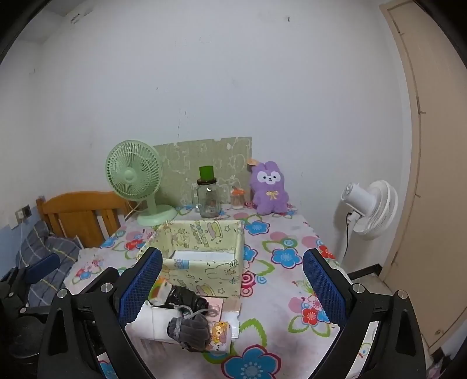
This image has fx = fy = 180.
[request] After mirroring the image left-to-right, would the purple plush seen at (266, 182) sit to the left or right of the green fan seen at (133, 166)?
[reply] Left
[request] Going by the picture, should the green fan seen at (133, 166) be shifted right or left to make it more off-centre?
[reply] Left
